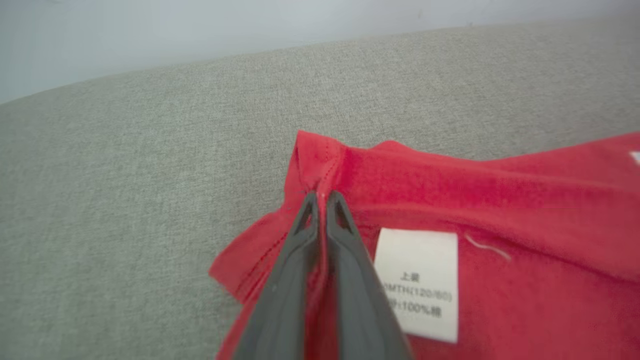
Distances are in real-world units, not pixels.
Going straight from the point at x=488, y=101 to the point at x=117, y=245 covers 7.6 inches.
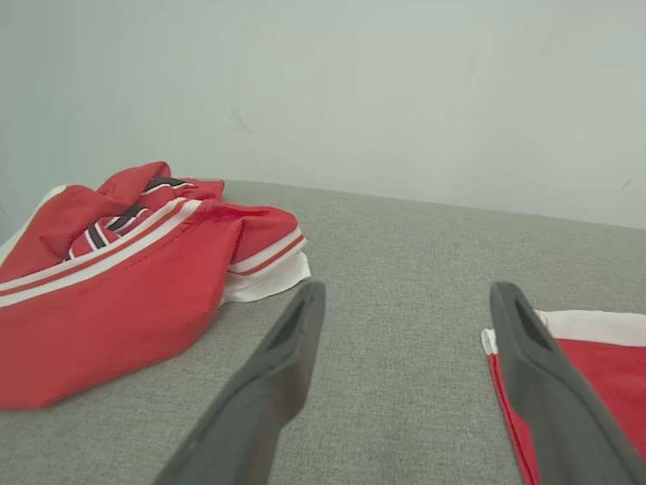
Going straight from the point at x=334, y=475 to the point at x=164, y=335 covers 4.6 inches.
